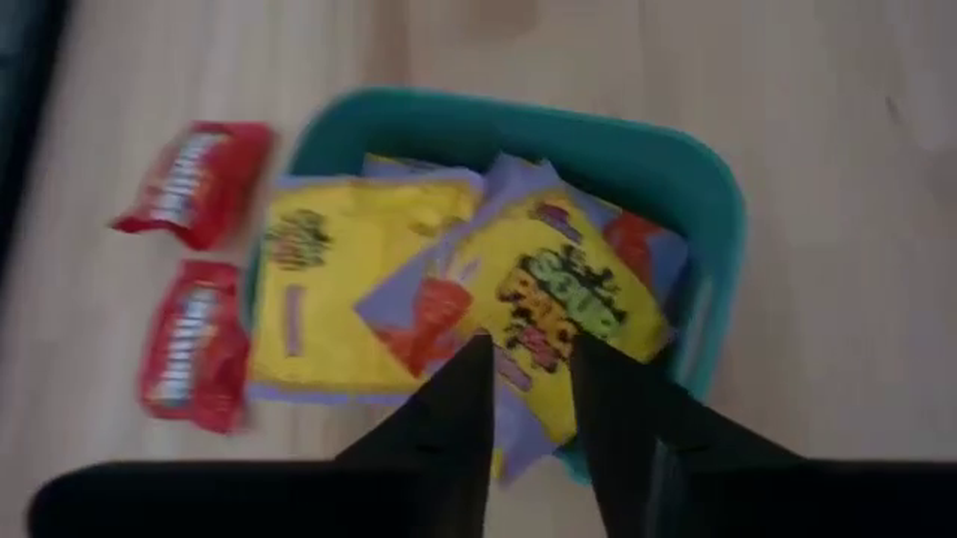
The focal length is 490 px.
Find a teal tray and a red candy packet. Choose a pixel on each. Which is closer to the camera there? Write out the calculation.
Teal tray: at (636, 163), depth: about 15.6 cm
Red candy packet: at (198, 348), depth: about 23.1 cm
Depths: 15.6 < 23.1
Closer: teal tray
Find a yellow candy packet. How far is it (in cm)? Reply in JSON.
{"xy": [350, 224], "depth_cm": 16.8}
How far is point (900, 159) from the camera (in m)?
0.175
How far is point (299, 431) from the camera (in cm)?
22.0
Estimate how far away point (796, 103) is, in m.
0.190
